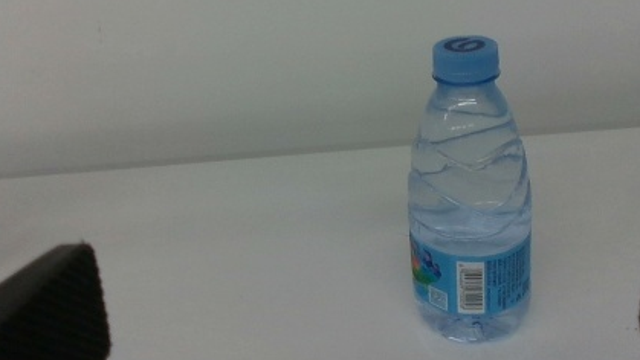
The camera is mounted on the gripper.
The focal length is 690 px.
If the gripper moved right, as seen from its wrist camera, would that carry it toward the blue cap located at (466, 54)?
Answer:
Yes
If your eyes travel up the frame, which of the blue cap located at (466, 54) or the bottle located at (469, 203) is the final one they meet?
Answer:
The blue cap
Which has less clearance from the photo's top edge, the bottle located at (469, 203) or the blue cap located at (466, 54)?
Answer:
The blue cap
Suppose the picture is rotated 180 degrees. Which side of the gripper would the bottle located at (469, 203) then be on, right or left?
Answer:
Left
